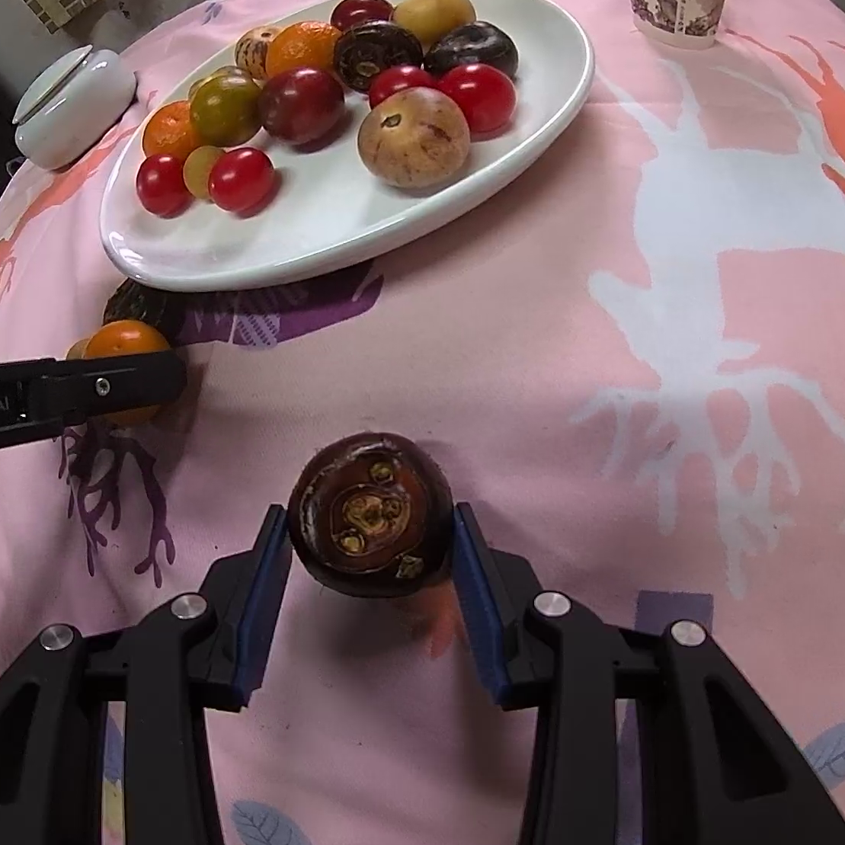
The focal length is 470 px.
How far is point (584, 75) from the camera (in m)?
0.130
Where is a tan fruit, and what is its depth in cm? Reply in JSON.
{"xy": [254, 46], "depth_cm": 22.1}
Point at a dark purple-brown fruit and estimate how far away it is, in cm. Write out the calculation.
Pixel: (372, 528)
Opposite edges: (370, 433), (370, 596)
Span in pixels = 596 - 433 = 163 px
Actual span ≈ 4.1 cm
Distance from the camera = focal length × actual span / span in pixels = 470 × 4.1 / 163 = 11.8 cm
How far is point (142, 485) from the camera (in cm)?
17.0
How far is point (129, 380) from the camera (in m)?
0.139
